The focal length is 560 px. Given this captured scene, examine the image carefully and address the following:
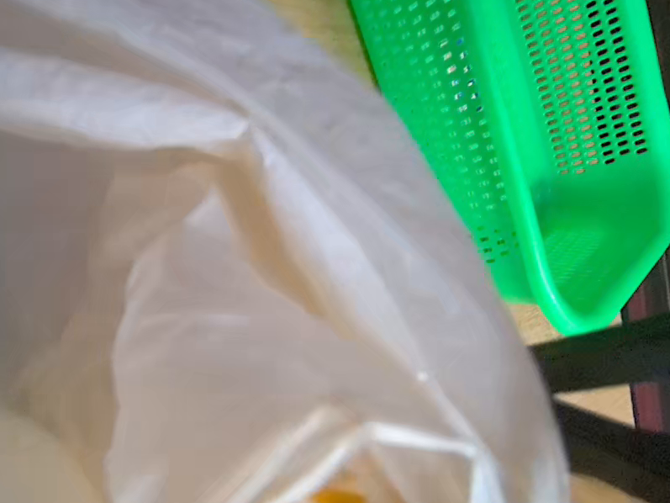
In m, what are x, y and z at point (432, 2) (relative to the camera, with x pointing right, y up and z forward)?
(0.053, 0.128, 0.354)

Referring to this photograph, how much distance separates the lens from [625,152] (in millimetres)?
534

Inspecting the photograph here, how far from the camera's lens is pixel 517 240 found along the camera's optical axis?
1.178 feet

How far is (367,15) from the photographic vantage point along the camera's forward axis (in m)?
0.397

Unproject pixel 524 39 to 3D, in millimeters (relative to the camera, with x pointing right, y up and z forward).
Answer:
(160, 165, 546)

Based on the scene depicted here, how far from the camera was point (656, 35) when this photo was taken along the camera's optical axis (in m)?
0.681

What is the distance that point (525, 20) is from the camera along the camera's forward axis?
0.542m

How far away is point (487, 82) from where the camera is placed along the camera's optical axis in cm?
33.4

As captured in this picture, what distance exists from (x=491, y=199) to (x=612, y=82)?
0.232 meters

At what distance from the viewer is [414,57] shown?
0.380 m

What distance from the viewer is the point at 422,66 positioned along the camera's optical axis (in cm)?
37.9

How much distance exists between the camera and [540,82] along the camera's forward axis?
1.807 ft

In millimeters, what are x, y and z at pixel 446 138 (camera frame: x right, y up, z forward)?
(68, 63, 381)
